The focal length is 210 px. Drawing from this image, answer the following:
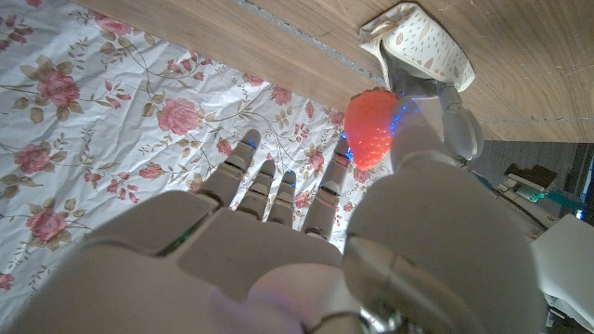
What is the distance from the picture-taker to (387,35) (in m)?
0.238

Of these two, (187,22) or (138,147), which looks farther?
(138,147)

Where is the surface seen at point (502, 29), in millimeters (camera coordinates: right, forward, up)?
(224, 230, 149)

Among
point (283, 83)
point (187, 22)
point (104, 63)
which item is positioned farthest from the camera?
point (283, 83)

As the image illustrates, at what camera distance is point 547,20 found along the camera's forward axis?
0.209 metres

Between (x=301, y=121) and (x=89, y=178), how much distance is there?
500 millimetres

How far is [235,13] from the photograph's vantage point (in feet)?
0.983

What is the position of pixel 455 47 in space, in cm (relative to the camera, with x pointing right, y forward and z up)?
(19.4, 26.1, 14.7)

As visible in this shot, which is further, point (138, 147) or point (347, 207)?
point (347, 207)

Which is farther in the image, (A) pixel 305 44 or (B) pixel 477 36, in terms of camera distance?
(A) pixel 305 44

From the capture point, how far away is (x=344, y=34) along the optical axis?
0.977ft

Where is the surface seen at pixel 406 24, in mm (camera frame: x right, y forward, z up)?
(117, 229, 153)

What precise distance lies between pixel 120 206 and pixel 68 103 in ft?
0.661

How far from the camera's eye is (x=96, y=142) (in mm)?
419

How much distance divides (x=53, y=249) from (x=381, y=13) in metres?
0.679

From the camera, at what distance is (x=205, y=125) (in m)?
0.515

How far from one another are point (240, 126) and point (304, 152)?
0.201m

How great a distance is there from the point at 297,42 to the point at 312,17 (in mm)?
70

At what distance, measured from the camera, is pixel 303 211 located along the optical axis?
2.152 feet

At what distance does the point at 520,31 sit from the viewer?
0.228 m

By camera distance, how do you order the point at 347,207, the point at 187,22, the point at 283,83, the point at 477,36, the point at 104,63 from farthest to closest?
the point at 347,207 → the point at 283,83 → the point at 104,63 → the point at 187,22 → the point at 477,36

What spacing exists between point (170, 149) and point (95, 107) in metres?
0.144

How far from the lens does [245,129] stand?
0.550m
